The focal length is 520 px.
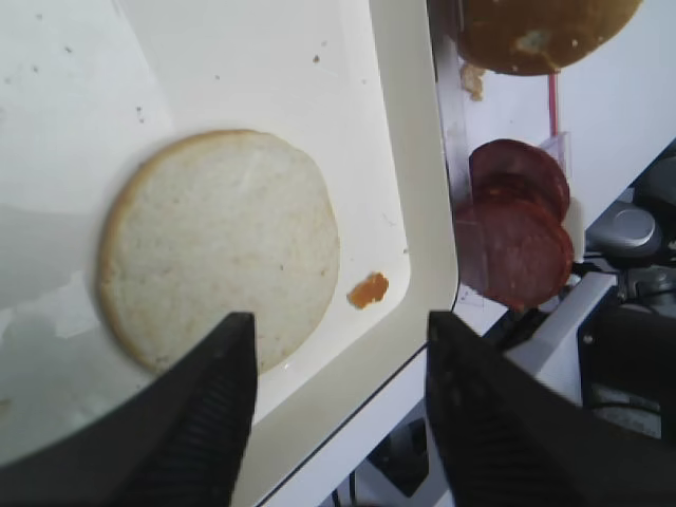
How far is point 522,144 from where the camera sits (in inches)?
10.82

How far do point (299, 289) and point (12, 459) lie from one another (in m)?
0.10

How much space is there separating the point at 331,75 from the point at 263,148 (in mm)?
54

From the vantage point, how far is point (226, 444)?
0.10 metres

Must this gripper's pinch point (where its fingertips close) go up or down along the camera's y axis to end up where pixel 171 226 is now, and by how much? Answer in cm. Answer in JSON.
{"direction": "up", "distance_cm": 2.9}

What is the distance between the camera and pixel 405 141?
24.6 cm

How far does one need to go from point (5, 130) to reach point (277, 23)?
9.9cm

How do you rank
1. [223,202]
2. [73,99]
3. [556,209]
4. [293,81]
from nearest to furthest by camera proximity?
[73,99]
[223,202]
[293,81]
[556,209]

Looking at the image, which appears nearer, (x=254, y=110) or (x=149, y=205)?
(x=149, y=205)

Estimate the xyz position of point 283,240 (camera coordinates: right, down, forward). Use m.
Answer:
(-0.021, 0.004, 0.195)

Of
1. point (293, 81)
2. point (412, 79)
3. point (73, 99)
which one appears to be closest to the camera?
point (73, 99)

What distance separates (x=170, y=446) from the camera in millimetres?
66

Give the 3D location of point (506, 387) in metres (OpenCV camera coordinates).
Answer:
(0.026, 0.025, 0.082)

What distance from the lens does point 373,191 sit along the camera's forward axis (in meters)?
0.24

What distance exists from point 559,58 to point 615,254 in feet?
2.46

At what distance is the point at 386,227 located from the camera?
25.5 cm

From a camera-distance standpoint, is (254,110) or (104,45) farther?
(254,110)

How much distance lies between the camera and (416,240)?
26.7 cm

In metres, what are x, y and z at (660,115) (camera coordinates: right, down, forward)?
(0.358, -0.126, 0.582)

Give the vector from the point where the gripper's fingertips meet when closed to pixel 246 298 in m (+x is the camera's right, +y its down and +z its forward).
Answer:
(-0.035, -0.003, 0.066)

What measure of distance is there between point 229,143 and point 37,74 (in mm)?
57

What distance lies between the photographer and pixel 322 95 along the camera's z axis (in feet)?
0.70

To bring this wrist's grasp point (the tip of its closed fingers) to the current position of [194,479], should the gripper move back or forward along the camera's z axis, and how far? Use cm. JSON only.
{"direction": "back", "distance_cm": 4.6}

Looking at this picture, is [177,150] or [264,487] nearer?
[177,150]

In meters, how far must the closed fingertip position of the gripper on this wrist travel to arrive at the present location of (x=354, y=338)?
0.13

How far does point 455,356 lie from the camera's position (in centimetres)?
9.7

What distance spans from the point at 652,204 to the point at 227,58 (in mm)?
877
